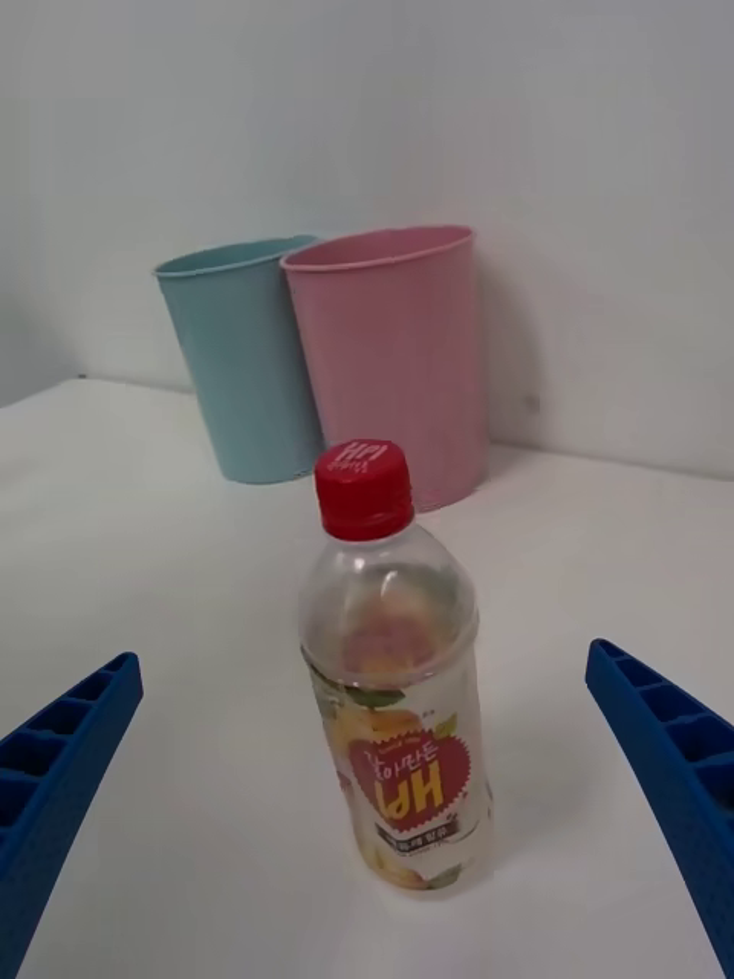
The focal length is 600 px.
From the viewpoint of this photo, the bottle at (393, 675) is 20 centimeters away.
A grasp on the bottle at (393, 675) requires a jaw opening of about 6 centimeters.
